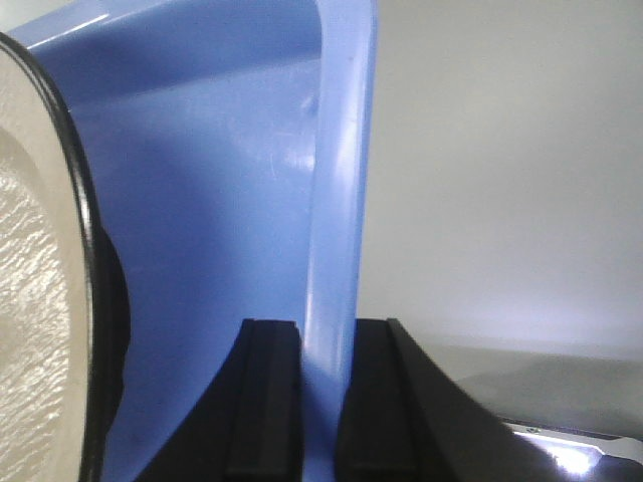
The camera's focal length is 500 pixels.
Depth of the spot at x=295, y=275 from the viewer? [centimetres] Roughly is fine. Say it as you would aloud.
sixteen centimetres
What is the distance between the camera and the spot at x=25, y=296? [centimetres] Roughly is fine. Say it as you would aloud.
eighteen centimetres
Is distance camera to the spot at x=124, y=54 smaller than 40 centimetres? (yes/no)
yes
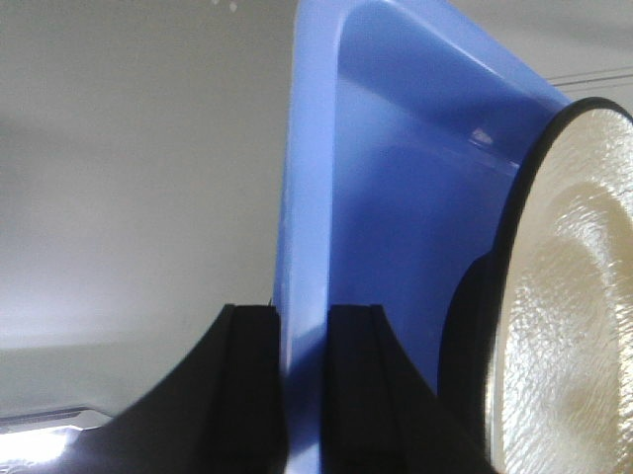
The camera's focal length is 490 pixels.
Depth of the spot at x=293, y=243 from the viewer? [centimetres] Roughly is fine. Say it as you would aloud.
eleven centimetres
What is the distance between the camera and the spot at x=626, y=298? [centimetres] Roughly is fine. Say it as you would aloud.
twenty-four centimetres
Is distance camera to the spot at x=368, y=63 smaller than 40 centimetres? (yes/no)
yes
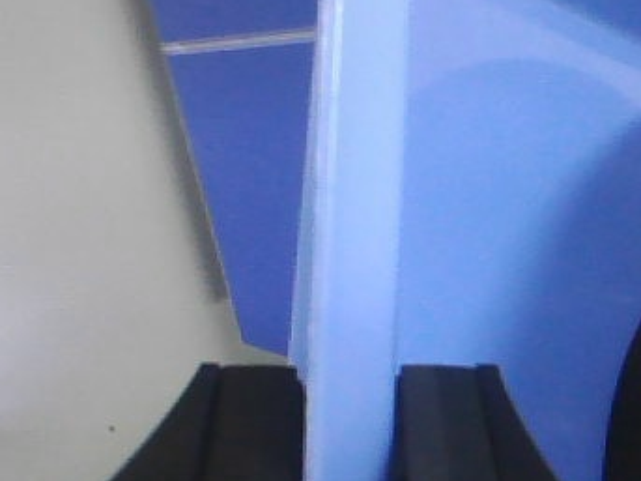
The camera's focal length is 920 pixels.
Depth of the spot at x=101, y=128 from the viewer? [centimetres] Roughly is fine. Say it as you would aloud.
one hundred eleven centimetres
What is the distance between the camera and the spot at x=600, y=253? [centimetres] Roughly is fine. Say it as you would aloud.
twenty-one centimetres
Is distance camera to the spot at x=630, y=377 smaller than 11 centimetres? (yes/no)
no
